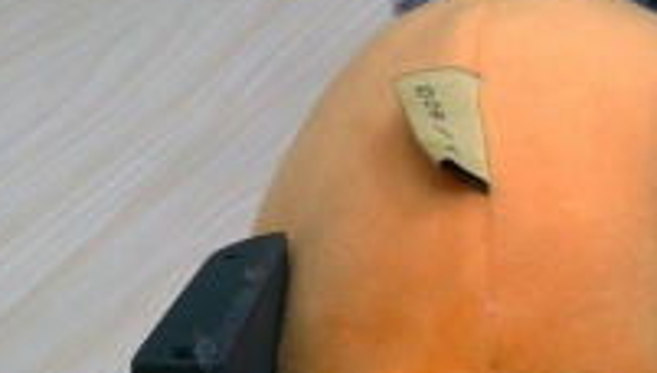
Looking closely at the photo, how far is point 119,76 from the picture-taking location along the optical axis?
319mm

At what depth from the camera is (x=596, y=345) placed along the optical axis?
75 millimetres

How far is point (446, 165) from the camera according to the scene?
8.3 cm

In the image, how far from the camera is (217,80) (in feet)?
1.027

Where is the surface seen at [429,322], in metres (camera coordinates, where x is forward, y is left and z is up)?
(0.079, -0.012, -0.015)

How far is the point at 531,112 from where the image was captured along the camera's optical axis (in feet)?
0.284

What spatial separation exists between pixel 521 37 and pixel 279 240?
42 mm

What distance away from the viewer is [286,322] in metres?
0.092

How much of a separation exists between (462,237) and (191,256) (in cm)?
16.3

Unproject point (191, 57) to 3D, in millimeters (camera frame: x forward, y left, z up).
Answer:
(329, 59, 56)

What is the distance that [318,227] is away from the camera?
0.309 feet

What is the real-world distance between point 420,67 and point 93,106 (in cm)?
23.2

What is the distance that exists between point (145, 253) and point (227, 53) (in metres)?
0.125

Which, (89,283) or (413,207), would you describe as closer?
(413,207)

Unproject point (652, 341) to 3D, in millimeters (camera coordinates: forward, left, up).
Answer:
(76, -37, -18)

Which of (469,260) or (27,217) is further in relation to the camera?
(27,217)

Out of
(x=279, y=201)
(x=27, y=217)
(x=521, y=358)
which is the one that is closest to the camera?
(x=521, y=358)

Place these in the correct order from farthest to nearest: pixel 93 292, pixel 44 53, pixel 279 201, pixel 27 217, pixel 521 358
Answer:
pixel 44 53 > pixel 27 217 > pixel 93 292 > pixel 279 201 > pixel 521 358

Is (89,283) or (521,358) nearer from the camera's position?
(521,358)

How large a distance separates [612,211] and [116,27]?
1.025ft

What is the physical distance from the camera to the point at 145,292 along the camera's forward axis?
0.724 feet

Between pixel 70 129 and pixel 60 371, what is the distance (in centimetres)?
11.8

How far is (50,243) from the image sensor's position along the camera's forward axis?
24.1 cm
